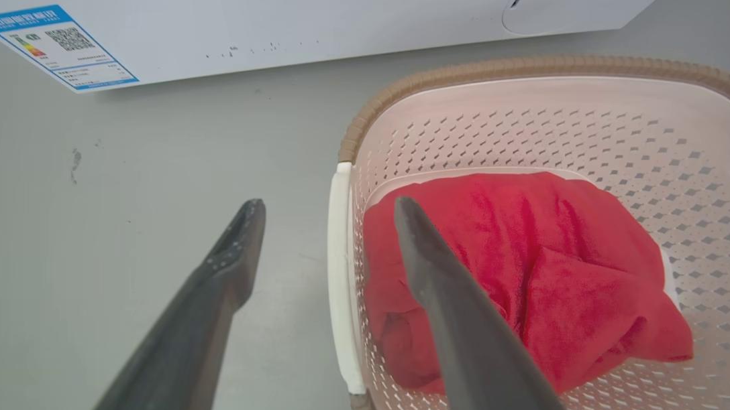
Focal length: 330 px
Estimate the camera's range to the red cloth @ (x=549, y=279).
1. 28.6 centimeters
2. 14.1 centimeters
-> 1
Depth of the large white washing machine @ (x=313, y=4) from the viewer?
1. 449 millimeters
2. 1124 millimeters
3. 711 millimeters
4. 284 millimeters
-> 4
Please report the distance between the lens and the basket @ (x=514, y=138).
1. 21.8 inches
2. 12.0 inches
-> 2
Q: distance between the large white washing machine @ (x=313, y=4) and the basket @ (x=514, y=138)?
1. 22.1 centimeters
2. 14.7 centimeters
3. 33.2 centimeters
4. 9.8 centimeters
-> 1
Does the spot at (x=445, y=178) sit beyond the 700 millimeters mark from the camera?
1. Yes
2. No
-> 2
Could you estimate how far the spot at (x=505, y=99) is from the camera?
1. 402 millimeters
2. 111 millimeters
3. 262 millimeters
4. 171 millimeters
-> 3
